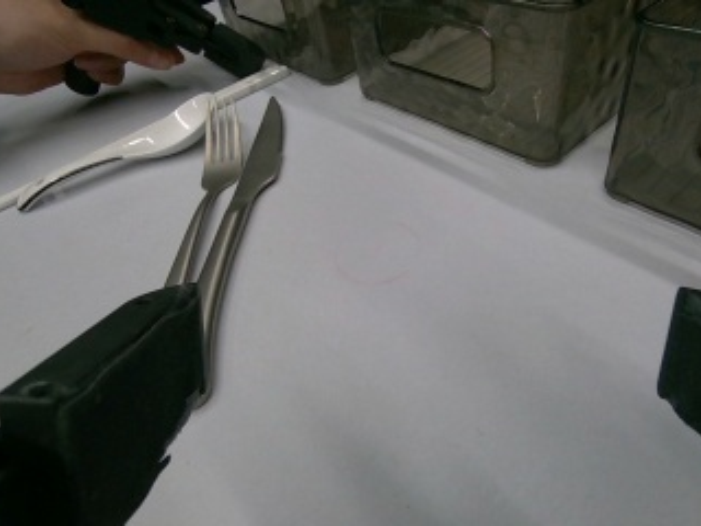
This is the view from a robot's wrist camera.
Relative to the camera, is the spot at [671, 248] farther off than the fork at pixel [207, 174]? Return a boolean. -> False
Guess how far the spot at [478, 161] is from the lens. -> 25 centimeters
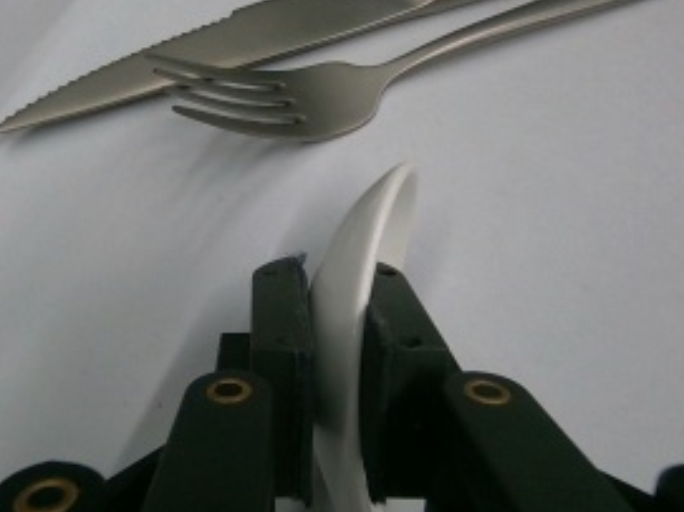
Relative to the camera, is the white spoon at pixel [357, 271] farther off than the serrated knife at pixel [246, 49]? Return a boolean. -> False
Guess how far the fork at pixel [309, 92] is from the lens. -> 15 centimeters
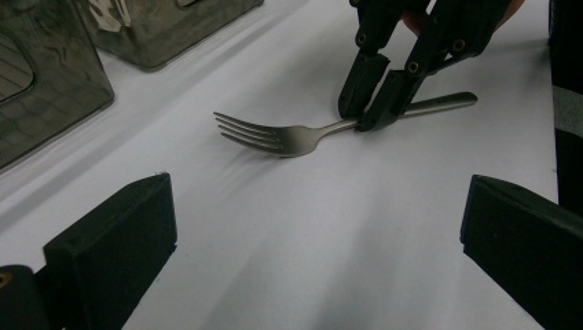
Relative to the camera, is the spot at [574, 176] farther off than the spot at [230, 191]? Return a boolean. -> True
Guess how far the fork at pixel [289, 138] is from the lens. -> 18 centimeters
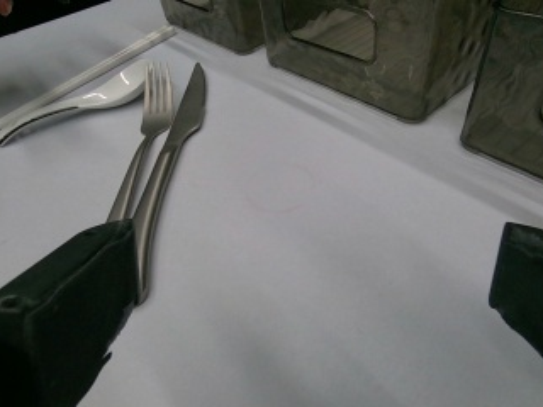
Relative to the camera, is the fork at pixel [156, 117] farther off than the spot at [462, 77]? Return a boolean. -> True
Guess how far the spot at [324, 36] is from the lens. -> 27 centimeters
